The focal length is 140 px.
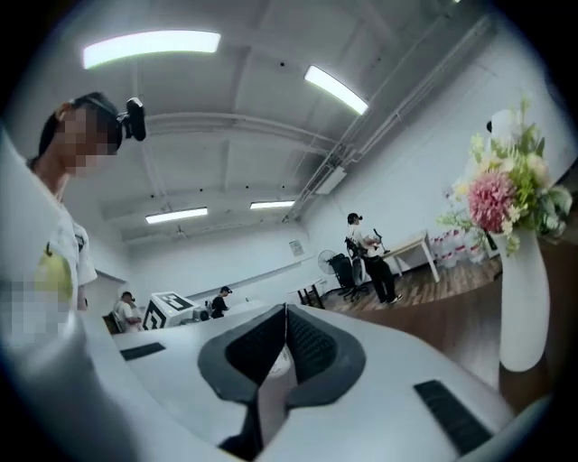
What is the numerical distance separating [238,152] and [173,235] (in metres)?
2.617

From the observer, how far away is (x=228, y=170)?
235.9cm

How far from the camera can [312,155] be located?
9.521ft

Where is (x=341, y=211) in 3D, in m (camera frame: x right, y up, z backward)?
(1.441, 0.677, -3.574)

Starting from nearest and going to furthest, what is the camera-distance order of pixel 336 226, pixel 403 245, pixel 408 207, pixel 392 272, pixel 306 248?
pixel 403 245, pixel 408 207, pixel 392 272, pixel 336 226, pixel 306 248

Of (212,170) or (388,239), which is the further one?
(388,239)

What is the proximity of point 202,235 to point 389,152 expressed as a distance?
493.1 centimetres

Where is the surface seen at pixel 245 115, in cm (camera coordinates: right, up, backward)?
(-65.0, 177.9, -157.9)

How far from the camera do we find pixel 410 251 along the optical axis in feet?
7.504

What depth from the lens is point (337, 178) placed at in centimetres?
304.2

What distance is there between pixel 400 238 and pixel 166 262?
5478mm

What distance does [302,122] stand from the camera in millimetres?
2127

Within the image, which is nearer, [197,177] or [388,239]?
[197,177]

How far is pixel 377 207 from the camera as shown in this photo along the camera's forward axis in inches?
108.38

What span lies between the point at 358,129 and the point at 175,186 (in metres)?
3.862

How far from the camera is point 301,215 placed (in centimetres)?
496.3

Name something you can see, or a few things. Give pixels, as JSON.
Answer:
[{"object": "vase", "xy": [524, 299]}]

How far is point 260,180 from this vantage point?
3071 mm
